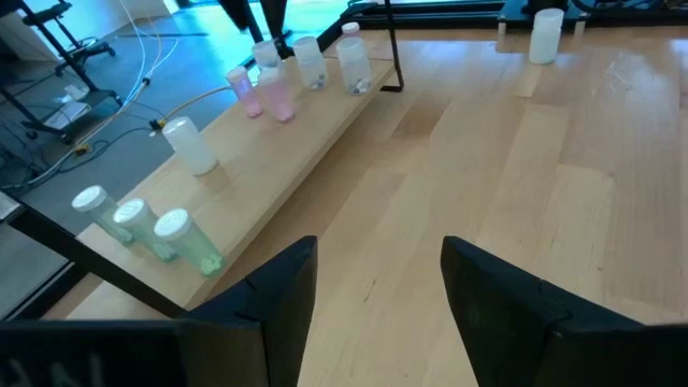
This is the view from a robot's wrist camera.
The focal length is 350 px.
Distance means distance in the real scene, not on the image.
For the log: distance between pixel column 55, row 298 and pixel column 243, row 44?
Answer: 346.9 cm.
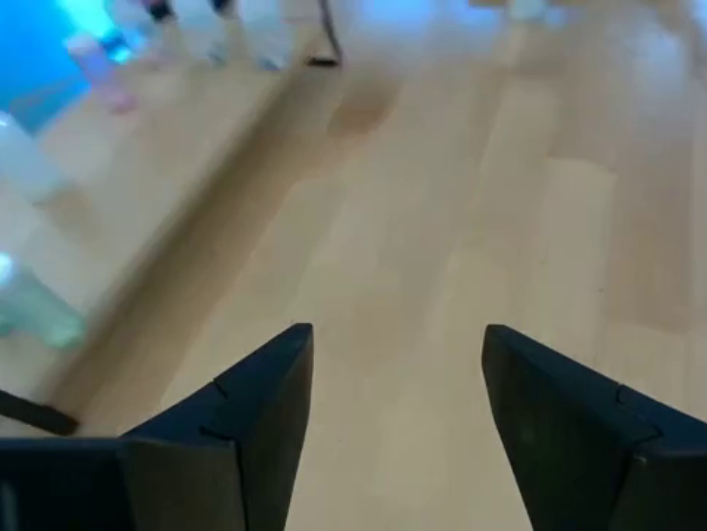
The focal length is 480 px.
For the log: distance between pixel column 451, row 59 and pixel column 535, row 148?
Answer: 15.0 cm.
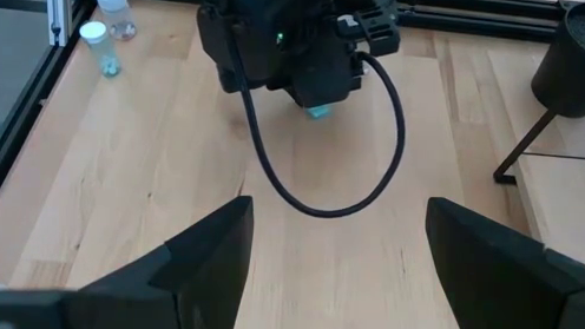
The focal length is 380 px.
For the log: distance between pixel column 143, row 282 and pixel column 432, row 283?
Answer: 35.0 cm.
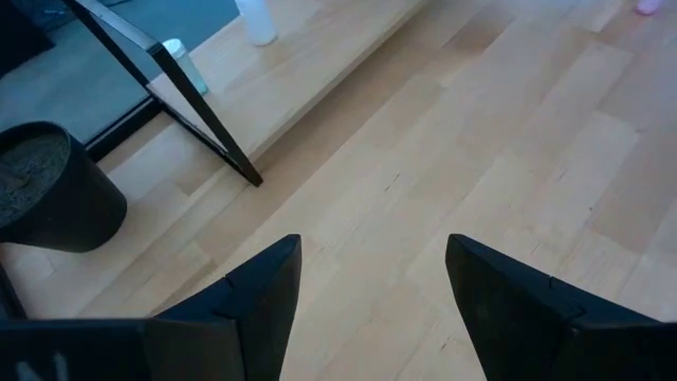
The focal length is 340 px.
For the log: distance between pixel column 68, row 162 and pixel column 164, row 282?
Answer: 13.9 cm.
